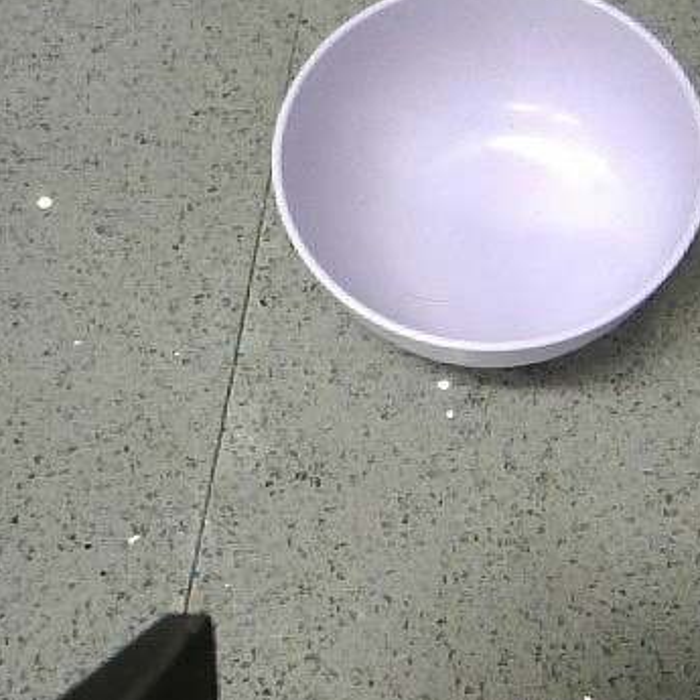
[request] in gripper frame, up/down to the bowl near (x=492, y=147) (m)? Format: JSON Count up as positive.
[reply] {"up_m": 0.040}
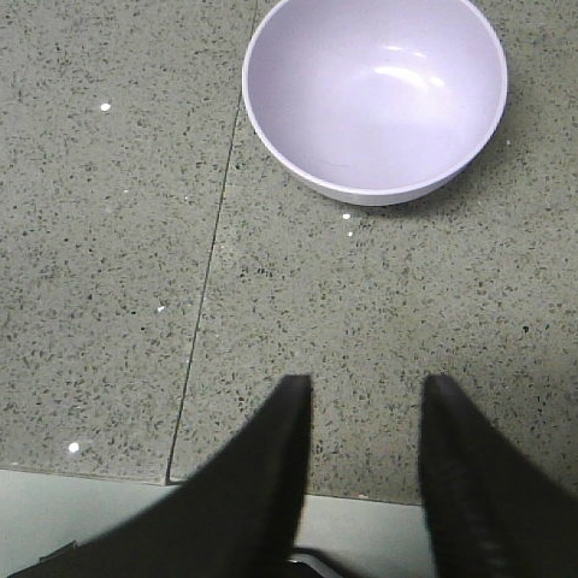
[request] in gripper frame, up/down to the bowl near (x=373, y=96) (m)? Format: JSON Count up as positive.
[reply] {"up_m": 0.040}
